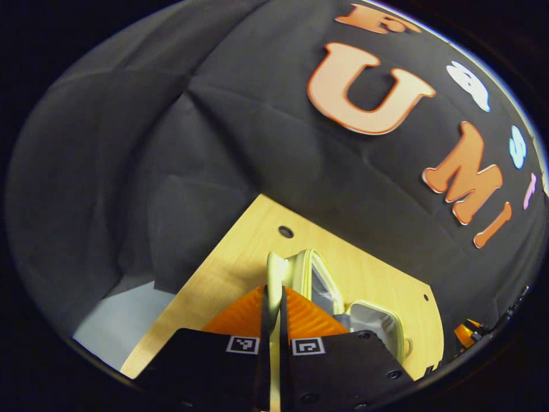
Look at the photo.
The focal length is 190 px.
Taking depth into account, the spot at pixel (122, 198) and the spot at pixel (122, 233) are 14.1 cm apart.
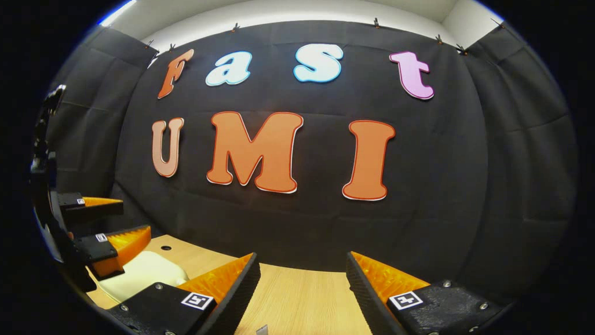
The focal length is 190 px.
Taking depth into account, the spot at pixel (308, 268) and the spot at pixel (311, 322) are 28.0 cm apart.
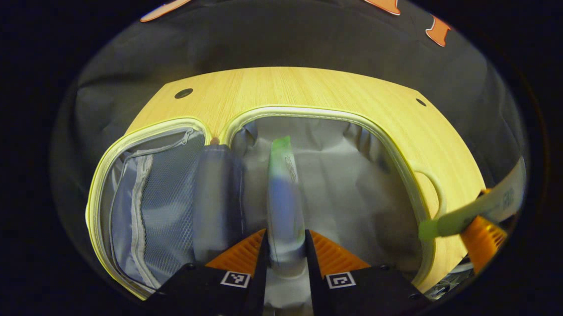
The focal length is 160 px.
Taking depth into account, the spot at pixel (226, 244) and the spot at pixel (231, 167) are 8.7 cm apart.
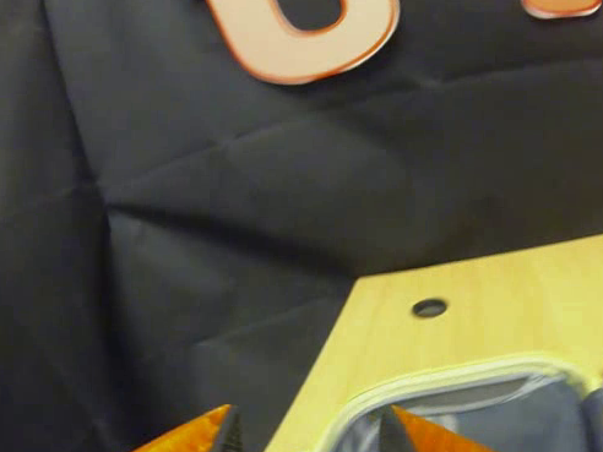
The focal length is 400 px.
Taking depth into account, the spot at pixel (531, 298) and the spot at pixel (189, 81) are 66.3 cm apart.
